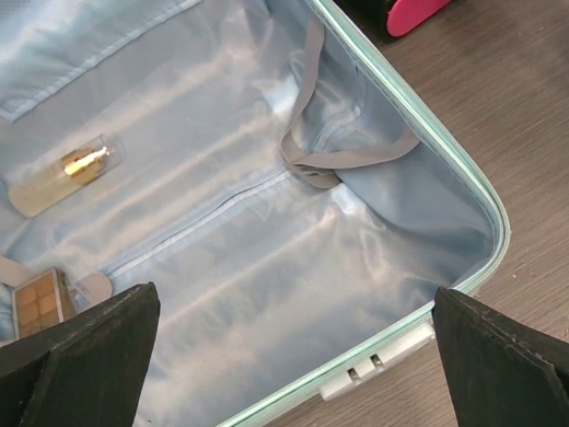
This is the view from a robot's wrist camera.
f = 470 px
(1) If a wipe transition reveals the image starting from the left edge, is the gripper revealed before or after the luggage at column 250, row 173?
A. after
B. before
Solution: A.
(2) If you cut out the bottle at column 82, row 165 and the luggage and pasted them in a row reversing their left-to-right order, which would be leftmost, the bottle at column 82, row 165 or the luggage?
A. the bottle
B. the luggage
Solution: B.
(3) Imagine wiping the image blank with a sideways stroke beginning at the right border. Does the bottle at column 82, row 165 vanish ahead of the centre point?
A. no
B. yes
Solution: A.
